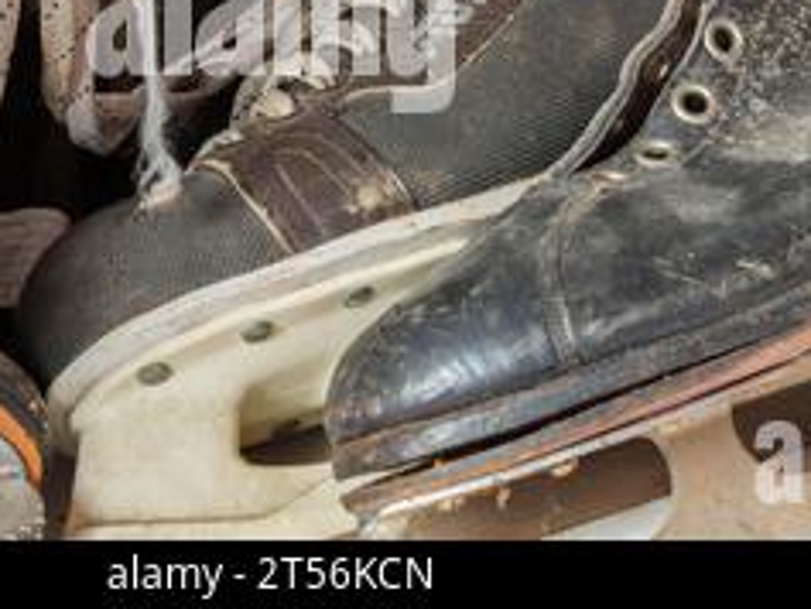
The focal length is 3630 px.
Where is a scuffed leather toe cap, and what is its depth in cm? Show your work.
Position in the image: (135, 268)
Opposite edges: (15, 333), (251, 210)
Span in the image = sqrt((251 - 15)**2 + (333 - 210)**2) = 266 px
Real span ~ 7.3 cm
Depth = focal length * real span / span in the image = 3630 * 7.3 / 266 = 99.6 cm
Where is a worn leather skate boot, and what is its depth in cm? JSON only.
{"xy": [340, 145], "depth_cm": 99.9}
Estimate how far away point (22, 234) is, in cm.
105.7
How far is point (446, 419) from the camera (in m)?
0.94
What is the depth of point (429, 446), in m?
0.94
